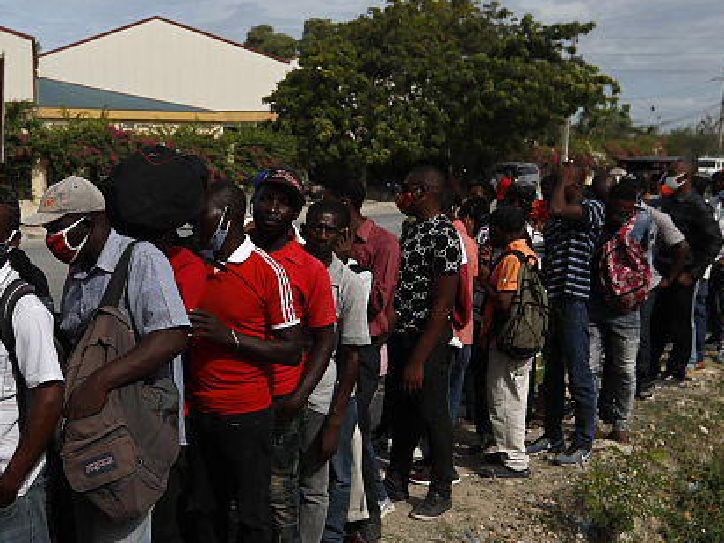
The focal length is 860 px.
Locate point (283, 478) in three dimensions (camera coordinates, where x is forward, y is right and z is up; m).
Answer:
(3.66, -0.35, -0.88)

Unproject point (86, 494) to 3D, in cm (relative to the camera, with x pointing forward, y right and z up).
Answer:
(268, -90, -73)

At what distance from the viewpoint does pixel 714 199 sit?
30.7ft

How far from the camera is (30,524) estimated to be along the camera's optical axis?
105 inches

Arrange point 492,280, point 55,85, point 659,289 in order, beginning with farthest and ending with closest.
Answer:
point 55,85 → point 659,289 → point 492,280

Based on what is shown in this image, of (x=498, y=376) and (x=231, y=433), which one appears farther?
(x=498, y=376)

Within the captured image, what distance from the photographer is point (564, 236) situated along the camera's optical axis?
5.98 metres

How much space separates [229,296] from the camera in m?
3.32

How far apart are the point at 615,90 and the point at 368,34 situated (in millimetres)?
8189

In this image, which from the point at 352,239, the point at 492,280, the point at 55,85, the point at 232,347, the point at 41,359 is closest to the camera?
the point at 41,359

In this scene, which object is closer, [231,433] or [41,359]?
[41,359]

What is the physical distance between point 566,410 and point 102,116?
18.6 metres

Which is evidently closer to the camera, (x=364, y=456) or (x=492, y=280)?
(x=364, y=456)

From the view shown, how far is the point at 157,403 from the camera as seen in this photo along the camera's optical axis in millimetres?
2833

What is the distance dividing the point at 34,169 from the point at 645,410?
58.8 ft

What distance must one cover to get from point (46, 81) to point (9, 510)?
1275 inches

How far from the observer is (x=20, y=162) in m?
20.9

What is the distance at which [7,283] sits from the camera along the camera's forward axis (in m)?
2.61

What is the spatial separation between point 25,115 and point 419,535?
2013 cm

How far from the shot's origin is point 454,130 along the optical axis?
95.9 ft

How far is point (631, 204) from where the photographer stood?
6261 millimetres

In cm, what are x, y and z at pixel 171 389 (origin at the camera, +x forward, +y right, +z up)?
(289, -66, -41)

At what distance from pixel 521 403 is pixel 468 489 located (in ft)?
2.12
